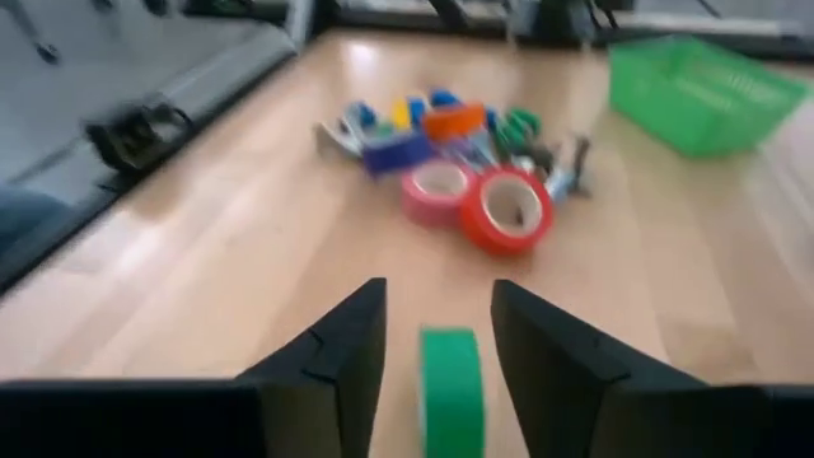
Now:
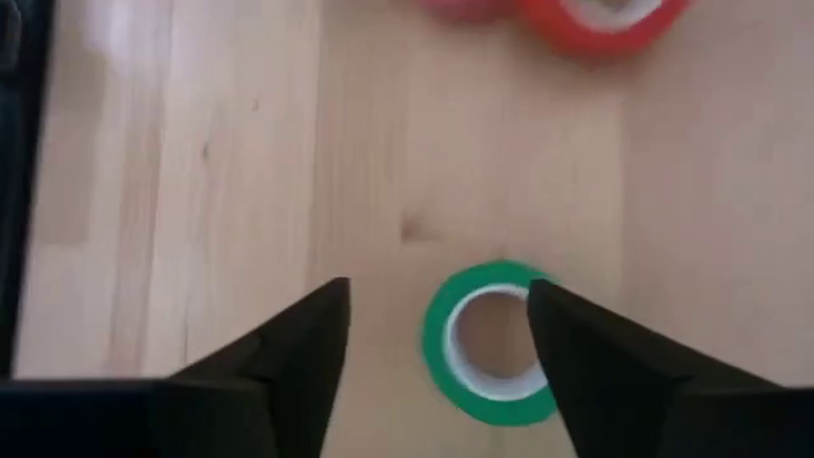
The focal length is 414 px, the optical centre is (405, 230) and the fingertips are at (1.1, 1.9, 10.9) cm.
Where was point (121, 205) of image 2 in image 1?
[147, 258]
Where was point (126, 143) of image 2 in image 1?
[177, 227]
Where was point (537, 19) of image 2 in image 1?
[469, 218]
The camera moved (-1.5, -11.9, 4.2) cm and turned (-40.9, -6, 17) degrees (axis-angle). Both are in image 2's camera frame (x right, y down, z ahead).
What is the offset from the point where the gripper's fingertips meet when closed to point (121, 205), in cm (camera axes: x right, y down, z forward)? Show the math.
In image 1: (147, 258)
Lens distortion: small
Corrected for the turn = (147, 258) rotated by (40.9, 6, -17) degrees = (143, 20)
Shift in y = 20 - 205 = -185 px
Pixels from centre = 20 - 230 = -210 px
Depth = (focal length · move down - pixels from centre · move ahead) / shift = (414 · (-11.9) - (-210) · 4.2) / (-185) = (-4926.6 - (-882)) / (-185) = -4044.6 / (-185) = 21.9 cm
Right of the camera ≈ -15.2 cm
Down from the camera ≈ -1.3 cm
From the fingertips = (right, down, depth) - fingertips = (-15.2, -1.3, 21.9) - (1.1, 1.9, 10.9) = (-16.3, -3.2, 11.0) cm
Would the fingertips close on that exact spot? no
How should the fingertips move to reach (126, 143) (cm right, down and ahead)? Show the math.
In image 1: (177, 227)
Lens distortion: small
Corrected for the turn = (177, 227) rotated by (40.9, 6, -17) degrees = (147, -29)
Shift in y = -29 - 143 = -172 px
Pixels from centre = -29 - 230 = -259 px
Depth = (focal length · move down - pixels from centre · move ahead) / shift = (414 · (-11.9) - (-259) · 4.2) / (-172) = (-4926.6 - (-1087.8)) / (-172) = -3838.8 / (-172) = 22.3 cm
Right of the camera ≈ -15.2 cm
Down from the camera ≈ -4.7 cm
From the fingertips = (right, down, depth) - fingertips = (-15.2, -4.7, 22.3) - (1.1, 1.9, 10.9) = (-16.3, -6.6, 11.4) cm
Would the fingertips close on that exact spot? no
